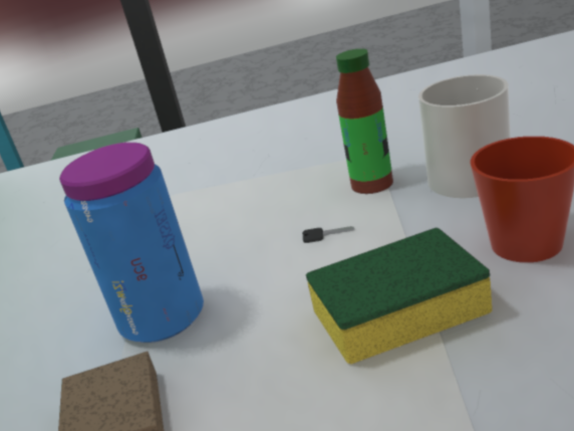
The box at <109, 416> and the cup at <526, 204> sit about 33.0 centimeters from each other.
In this image, the depth of the box at <109, 416> is roughly 42.3 centimeters.
Looking through the camera, the bottle at <362, 124> is about 63.2 centimeters away.
Relative to the camera, the cup at <526, 204> sits at a depth of 48.8 centimeters.
The mug at <461, 128> appears at a camera distance of 59.2 centimeters.
Point <14, 356> is at a depth of 54.6 centimeters.
The distance between the lens and point <523, 236> is 50.7 centimeters.
Out of point <498, 106> and point <373, 311>, closest to the camera is point <373, 311>.
